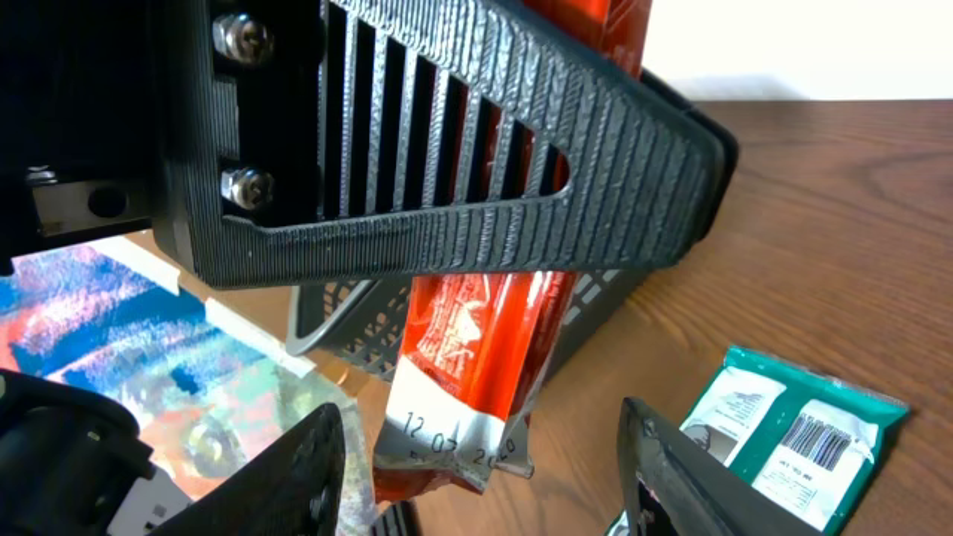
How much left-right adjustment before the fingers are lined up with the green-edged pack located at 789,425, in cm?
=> 24.8 centimetres to the right or so.
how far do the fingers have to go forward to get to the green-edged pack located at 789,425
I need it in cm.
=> 22.0 centimetres or so.
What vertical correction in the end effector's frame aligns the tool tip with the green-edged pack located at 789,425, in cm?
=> The gripper should go 19.9 centimetres down.
